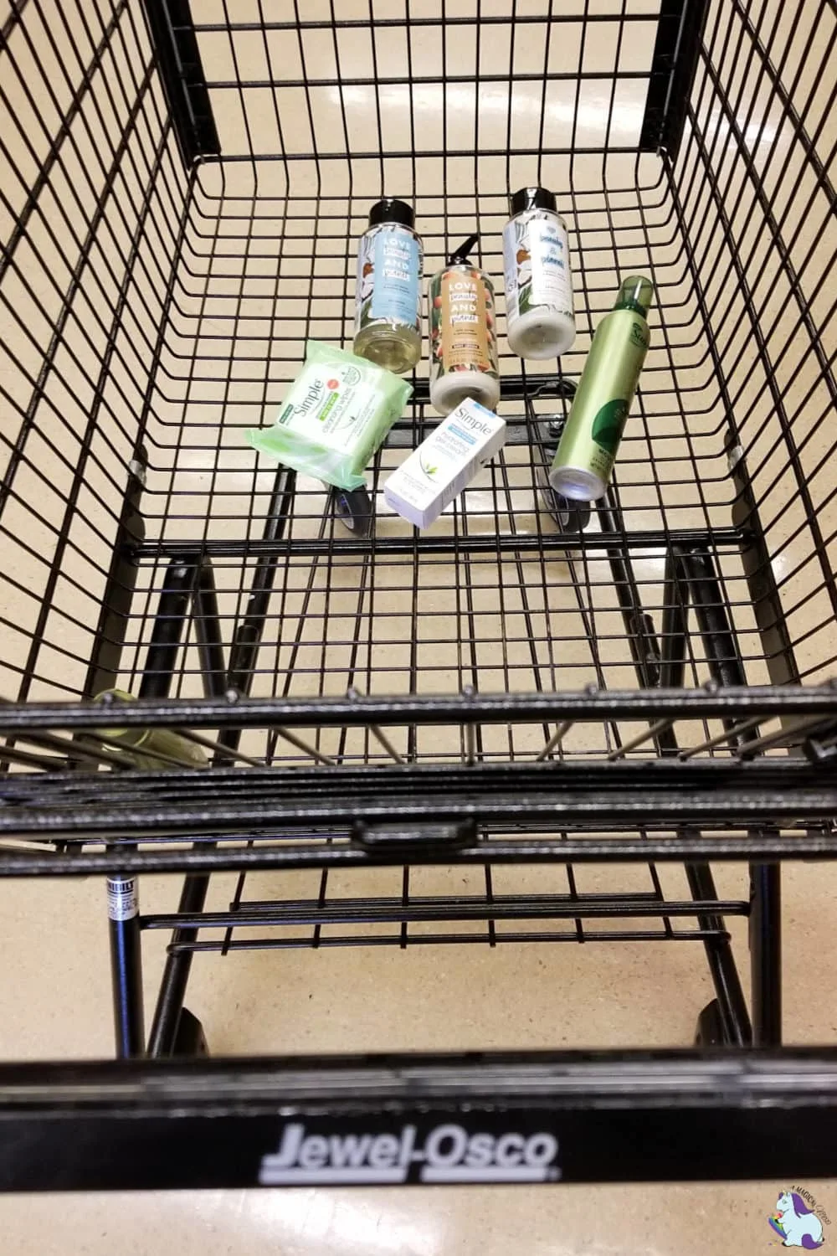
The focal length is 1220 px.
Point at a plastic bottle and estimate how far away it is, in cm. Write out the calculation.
Position in the image: (605, 396)
Endpoints: (572, 499), (643, 275)
Apparent span = √((643 − 572)² + (499 − 275)²) = 235 px
Actual span ≈ 23.1 cm
Distance from the camera = focal length × actual span / apparent span = 1220 × 23.1 / 235 = 119.9 cm
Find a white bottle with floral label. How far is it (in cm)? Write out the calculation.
Position in the image: (537, 276)
Endpoints: (532, 187), (542, 357)
Apparent span = √((542 − 532)² + (357 − 187)²) = 170 px
Actual span ≈ 17.4 cm
Distance from the camera = focal length × actual span / apparent span = 1220 × 17.4 / 170 = 124.9 cm
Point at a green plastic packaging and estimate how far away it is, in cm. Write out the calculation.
Position in the image: (334, 416)
Endpoints: (284, 465), (382, 368)
Apparent span = √((382 − 284)² + (465 − 368)²) = 138 px
Actual span ≈ 13.6 cm
Distance from the camera = focal length × actual span / apparent span = 1220 × 13.6 / 138 = 120.2 cm
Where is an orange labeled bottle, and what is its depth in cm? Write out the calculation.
Position in the image: (463, 334)
Endpoints: (460, 404), (464, 241)
Apparent span = √((464 − 460)² + (404 − 241)²) = 163 px
Actual span ≈ 16.4 cm
Distance from the camera = focal length × actual span / apparent span = 1220 × 16.4 / 163 = 122.7 cm
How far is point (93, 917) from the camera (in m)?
1.547
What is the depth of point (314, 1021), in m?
1.467
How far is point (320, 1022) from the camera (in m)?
1.466
